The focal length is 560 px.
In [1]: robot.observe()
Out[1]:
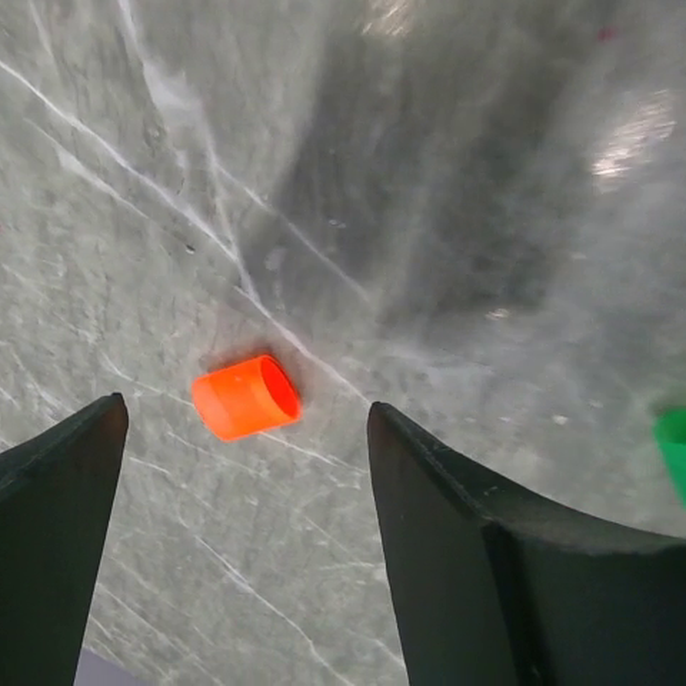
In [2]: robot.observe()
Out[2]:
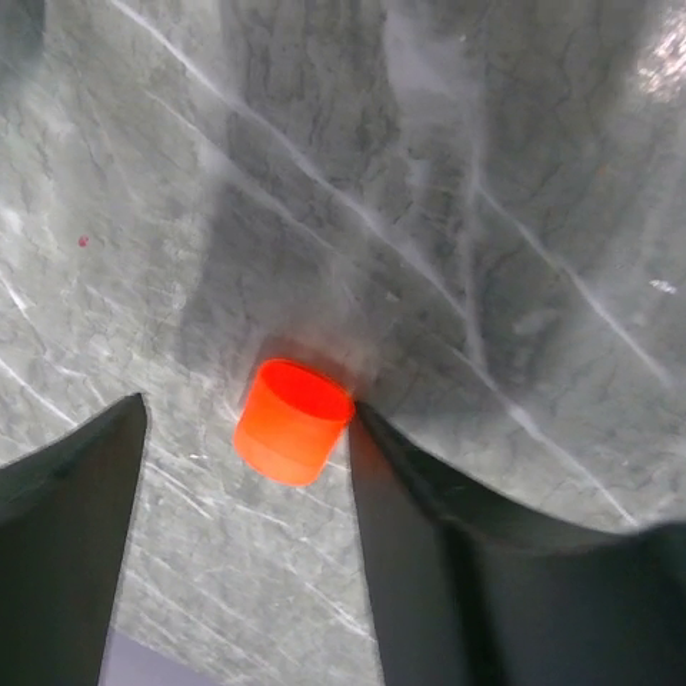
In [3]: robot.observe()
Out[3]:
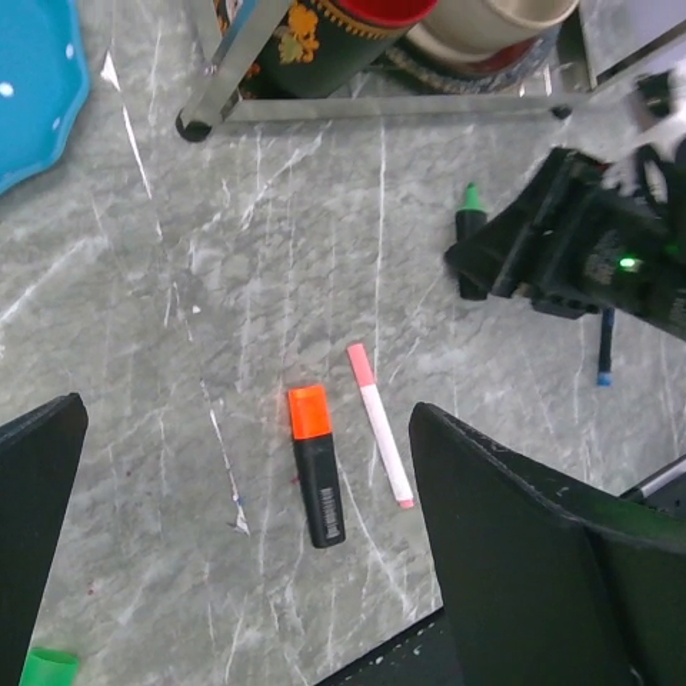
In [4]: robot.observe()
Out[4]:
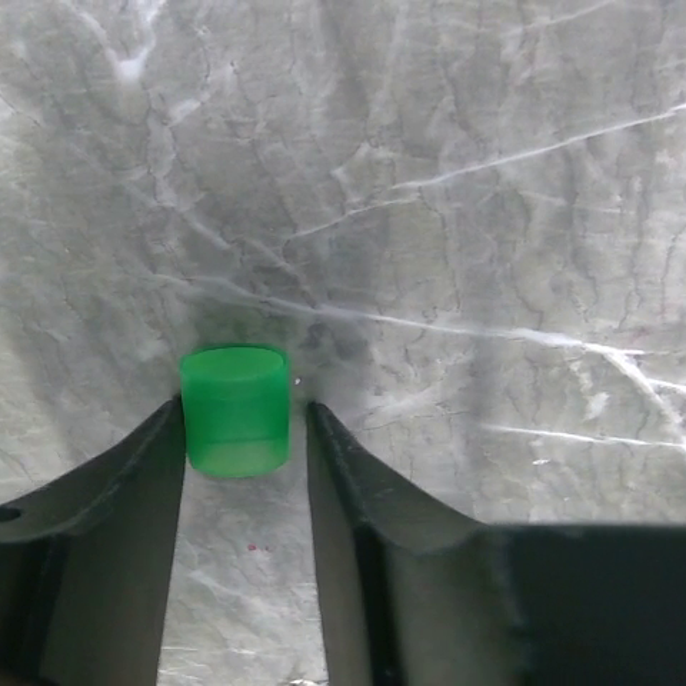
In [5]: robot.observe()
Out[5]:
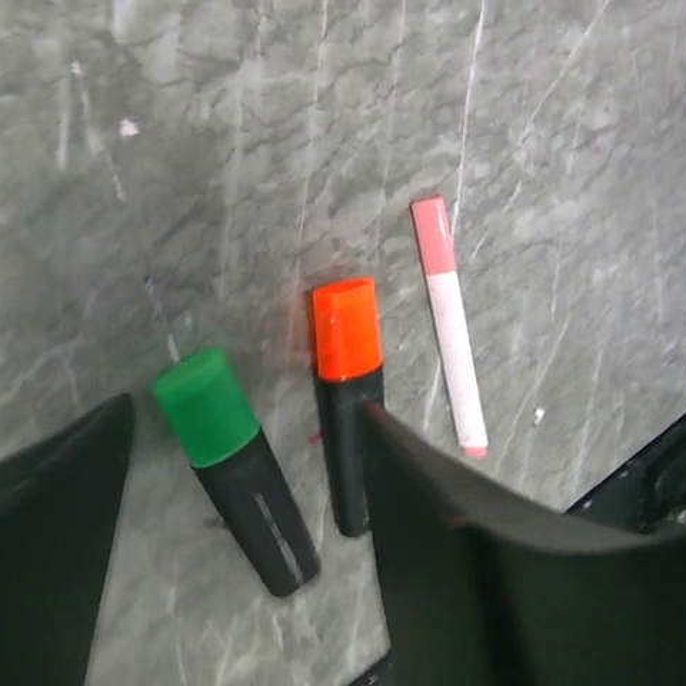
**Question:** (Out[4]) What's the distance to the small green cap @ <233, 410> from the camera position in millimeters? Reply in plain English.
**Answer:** Its depth is about 134 mm.

